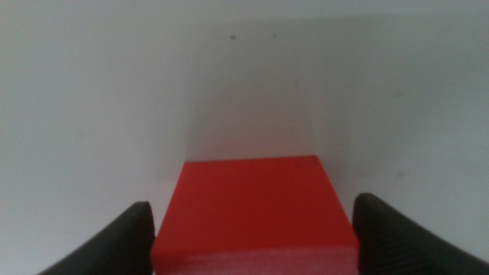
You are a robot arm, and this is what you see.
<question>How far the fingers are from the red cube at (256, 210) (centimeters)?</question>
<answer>1.2 centimetres</answer>
